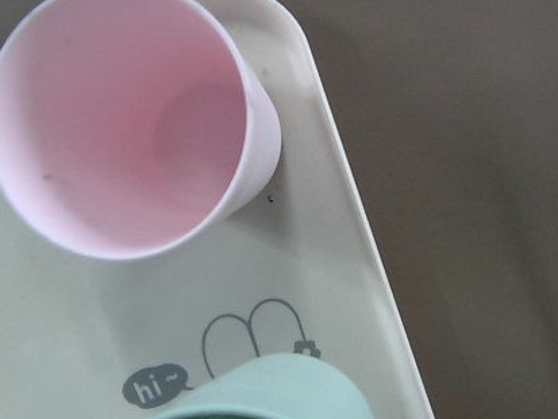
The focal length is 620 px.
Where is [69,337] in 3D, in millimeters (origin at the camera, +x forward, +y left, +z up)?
(271, 87, -53)

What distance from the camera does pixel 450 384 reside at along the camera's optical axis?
0.788 feet

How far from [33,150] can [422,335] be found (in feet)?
0.503

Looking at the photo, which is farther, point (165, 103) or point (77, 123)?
point (165, 103)

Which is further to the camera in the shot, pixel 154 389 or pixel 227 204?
pixel 154 389

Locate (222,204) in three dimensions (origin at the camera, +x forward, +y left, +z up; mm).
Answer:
(166, 15, 1)

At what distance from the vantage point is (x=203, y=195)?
0.254 metres

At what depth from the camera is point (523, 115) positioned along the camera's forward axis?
0.760 feet

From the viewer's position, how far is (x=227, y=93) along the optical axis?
25.1 cm

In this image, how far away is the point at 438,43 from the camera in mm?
237

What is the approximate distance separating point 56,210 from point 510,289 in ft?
0.535

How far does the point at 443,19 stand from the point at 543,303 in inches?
4.57

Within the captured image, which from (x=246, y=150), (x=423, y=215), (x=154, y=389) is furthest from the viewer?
(x=154, y=389)

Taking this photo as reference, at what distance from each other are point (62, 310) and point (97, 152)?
8.4cm

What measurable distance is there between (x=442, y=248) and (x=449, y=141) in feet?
0.137

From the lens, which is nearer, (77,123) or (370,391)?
(77,123)

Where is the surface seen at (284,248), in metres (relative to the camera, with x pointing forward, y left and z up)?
(0.251, -0.002, -0.015)

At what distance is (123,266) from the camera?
0.265 metres

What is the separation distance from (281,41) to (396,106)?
0.172 ft

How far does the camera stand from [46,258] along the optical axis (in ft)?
0.892

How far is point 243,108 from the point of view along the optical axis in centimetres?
25.2

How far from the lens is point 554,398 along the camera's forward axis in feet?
0.763

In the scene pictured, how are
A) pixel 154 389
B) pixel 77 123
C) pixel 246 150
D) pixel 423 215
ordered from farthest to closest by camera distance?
pixel 154 389 → pixel 423 215 → pixel 77 123 → pixel 246 150
